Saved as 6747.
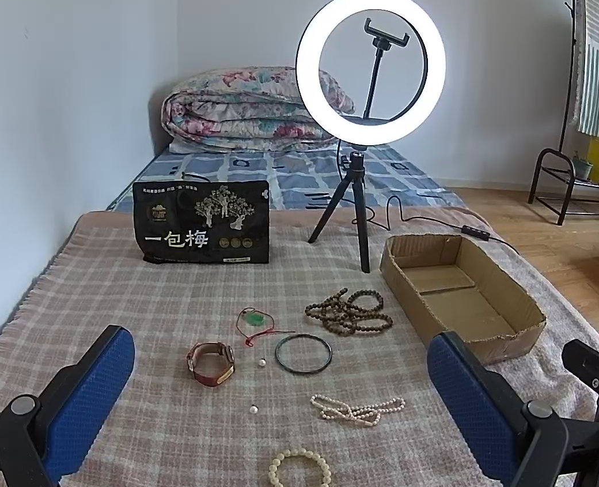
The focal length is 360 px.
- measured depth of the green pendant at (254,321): 486 mm
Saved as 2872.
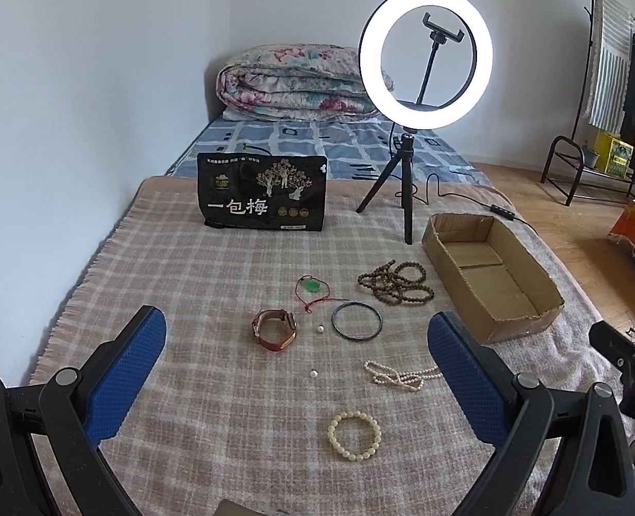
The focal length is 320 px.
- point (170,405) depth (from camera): 313 mm
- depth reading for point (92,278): 435 mm
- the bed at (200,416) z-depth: 311 mm
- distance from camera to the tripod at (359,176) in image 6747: 605 mm
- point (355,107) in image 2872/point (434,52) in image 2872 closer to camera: point (434,52) in image 2872
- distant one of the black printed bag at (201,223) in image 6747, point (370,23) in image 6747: the black printed bag at (201,223) in image 6747
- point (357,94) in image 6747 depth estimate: 1778 mm
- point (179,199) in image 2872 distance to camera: 658 mm
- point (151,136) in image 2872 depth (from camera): 697 mm
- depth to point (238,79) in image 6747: 1211 mm
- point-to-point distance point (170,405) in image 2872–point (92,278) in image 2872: 274 mm
